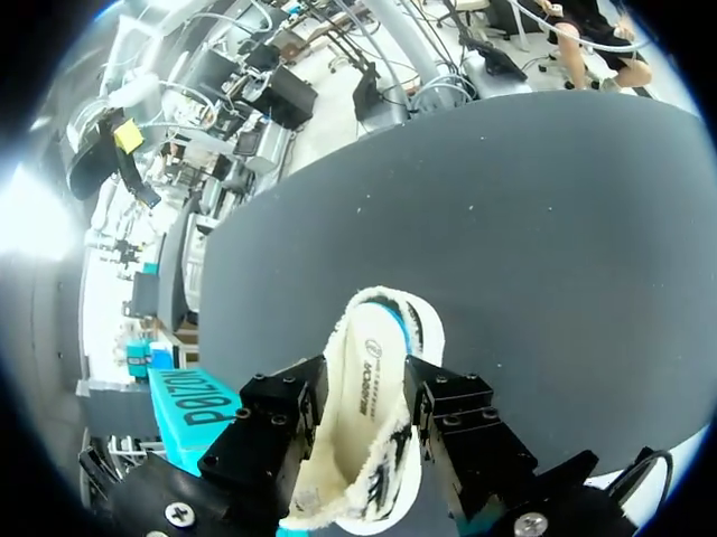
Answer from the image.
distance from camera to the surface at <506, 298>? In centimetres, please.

around 15.5 cm

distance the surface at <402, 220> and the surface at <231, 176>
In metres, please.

around 2.298 m

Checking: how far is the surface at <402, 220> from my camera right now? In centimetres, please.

around 21.5 cm

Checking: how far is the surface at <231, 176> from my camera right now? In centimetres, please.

around 183.2 cm

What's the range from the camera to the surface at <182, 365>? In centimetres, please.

around 86.9 cm

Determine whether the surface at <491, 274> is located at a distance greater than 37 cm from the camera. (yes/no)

no

